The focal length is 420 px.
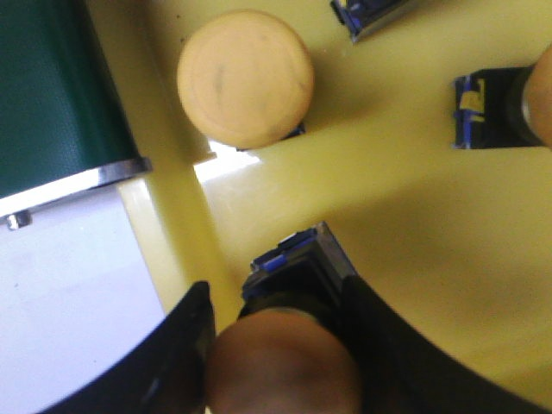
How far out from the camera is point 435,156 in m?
0.191

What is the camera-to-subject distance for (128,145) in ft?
0.444

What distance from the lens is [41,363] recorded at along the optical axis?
0.694 ft

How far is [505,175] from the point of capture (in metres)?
0.191

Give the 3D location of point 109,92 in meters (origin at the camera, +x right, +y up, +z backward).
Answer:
(-0.051, 0.033, -0.134)

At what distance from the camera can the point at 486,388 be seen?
6.5 centimetres

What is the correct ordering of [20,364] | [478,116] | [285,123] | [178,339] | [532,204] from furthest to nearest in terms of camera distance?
[20,364] → [532,204] → [478,116] → [285,123] → [178,339]

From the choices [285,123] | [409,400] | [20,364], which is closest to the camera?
[409,400]

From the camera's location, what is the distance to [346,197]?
19.4cm

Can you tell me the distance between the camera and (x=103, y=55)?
0.138m

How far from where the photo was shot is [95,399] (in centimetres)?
6.5

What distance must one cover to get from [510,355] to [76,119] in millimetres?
208

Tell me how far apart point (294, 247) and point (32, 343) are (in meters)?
0.153

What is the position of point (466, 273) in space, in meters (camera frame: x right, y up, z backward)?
(0.088, -0.035, -0.196)

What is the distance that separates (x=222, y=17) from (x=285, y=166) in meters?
0.086

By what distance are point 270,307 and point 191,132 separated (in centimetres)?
11.2

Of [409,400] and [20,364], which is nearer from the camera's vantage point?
[409,400]

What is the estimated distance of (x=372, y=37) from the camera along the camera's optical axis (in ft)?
0.615

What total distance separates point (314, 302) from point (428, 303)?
107mm

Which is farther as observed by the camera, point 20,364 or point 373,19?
point 20,364

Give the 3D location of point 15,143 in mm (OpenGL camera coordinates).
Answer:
(-78, 16, -129)

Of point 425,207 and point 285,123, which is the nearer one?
point 285,123
